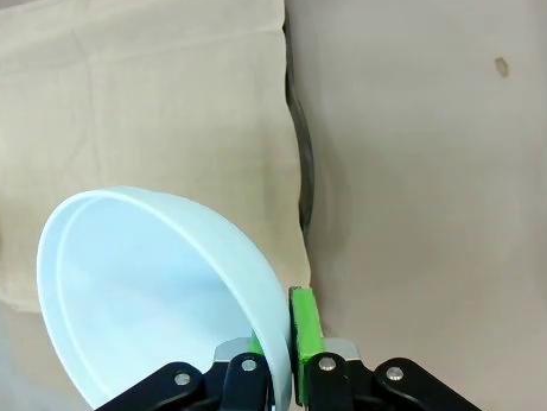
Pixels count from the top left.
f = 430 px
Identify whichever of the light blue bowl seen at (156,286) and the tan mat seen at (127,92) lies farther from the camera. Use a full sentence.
Of the light blue bowl seen at (156,286) and the tan mat seen at (127,92), the one with the larger depth is the tan mat.
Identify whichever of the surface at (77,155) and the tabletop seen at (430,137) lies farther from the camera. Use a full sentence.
Of the surface at (77,155) and the tabletop seen at (430,137), the one with the larger depth is the surface at (77,155).
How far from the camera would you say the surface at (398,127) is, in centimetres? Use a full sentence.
Seen from the camera, the surface at (398,127) lies at a depth of 32.6cm.
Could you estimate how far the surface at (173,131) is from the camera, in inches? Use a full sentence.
The surface at (173,131) appears at a camera distance of 14.3in.
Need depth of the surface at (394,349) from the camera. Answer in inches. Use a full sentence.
From where the picture was taken, the surface at (394,349) is about 14.6in away.
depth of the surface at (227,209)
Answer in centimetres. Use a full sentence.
Relative to the camera, the surface at (227,209) sits at a depth of 36.4cm.
